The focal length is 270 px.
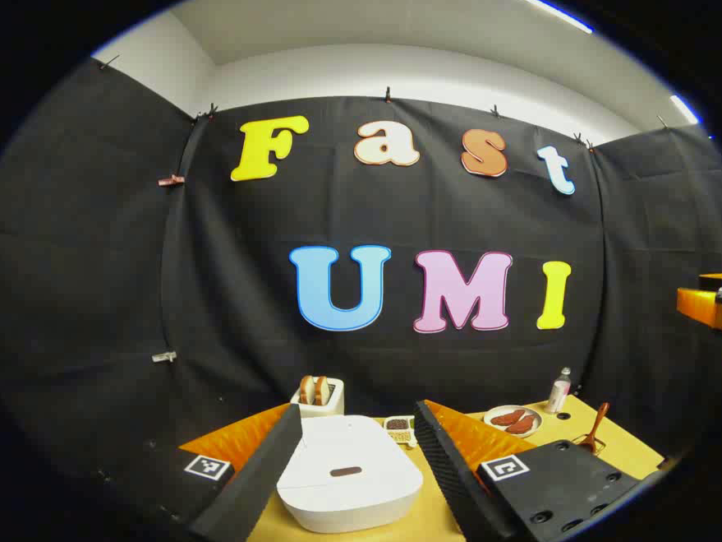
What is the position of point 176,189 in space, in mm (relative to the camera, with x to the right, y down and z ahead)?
(-718, -377, 799)

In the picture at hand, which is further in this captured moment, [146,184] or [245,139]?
[245,139]

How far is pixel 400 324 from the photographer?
818 mm

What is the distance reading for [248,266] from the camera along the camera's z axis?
0.830 m

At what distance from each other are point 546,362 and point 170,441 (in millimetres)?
1533

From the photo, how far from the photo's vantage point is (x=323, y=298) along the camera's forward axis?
82.2 cm

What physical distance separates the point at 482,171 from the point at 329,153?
0.563 meters

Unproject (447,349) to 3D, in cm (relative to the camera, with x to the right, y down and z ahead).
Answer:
(28.9, 29.3, 80.2)

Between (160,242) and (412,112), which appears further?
(412,112)

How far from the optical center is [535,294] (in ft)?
2.692

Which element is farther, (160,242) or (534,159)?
(534,159)

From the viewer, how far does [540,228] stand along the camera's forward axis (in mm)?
836

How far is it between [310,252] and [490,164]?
2.536ft

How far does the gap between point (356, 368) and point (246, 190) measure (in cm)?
79.8

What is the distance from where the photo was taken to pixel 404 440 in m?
0.590

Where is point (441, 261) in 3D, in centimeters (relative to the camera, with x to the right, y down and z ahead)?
(26.5, -3.9, 83.4)

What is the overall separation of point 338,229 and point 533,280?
2.417 ft

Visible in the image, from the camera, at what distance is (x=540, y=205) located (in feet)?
2.763

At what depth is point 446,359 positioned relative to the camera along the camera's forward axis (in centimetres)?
79.8

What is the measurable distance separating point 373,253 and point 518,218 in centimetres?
57.4

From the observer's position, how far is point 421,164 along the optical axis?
0.870m
